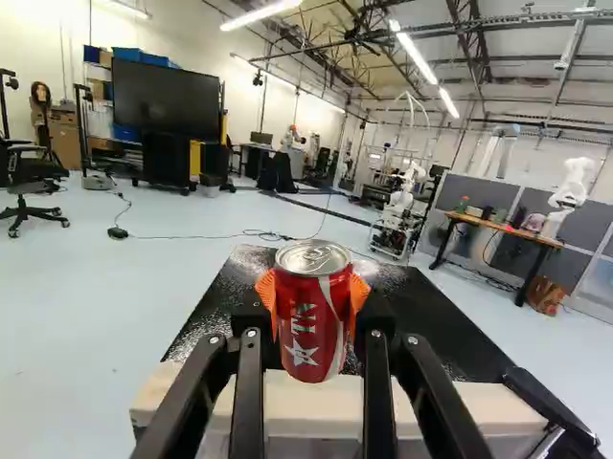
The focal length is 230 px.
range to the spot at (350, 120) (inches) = 295.1
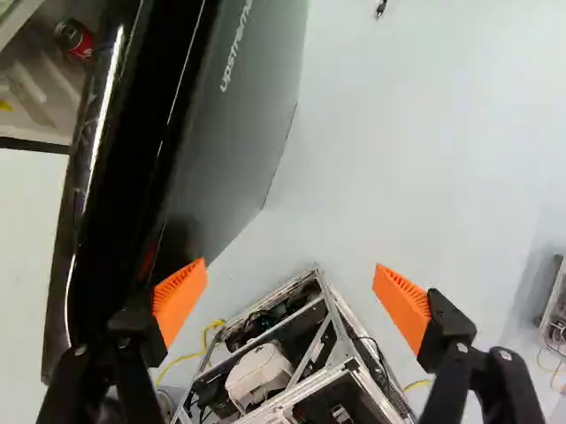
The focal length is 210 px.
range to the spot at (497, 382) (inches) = 3.6
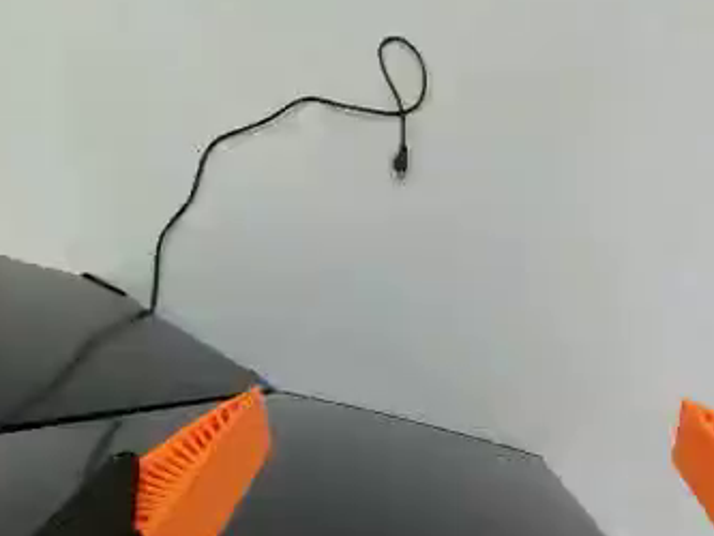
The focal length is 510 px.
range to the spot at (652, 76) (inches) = 37.2
